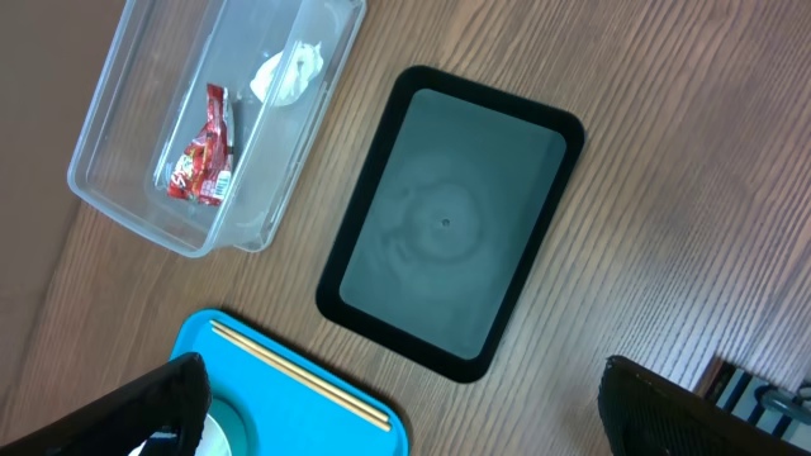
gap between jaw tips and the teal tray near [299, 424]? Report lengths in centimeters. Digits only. 43.8
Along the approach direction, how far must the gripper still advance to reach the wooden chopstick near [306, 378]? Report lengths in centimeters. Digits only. 27.7
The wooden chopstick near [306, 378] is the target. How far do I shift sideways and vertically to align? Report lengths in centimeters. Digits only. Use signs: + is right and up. -11.0, -27.6
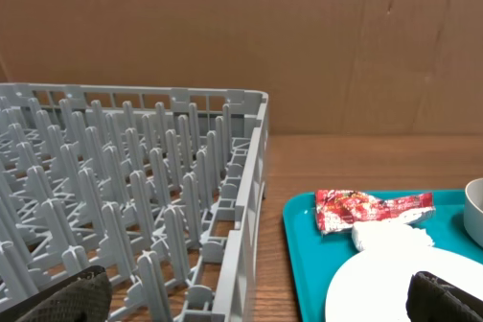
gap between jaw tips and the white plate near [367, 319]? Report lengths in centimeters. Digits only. 20.3
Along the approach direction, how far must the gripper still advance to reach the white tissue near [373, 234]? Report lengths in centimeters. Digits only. 18.5
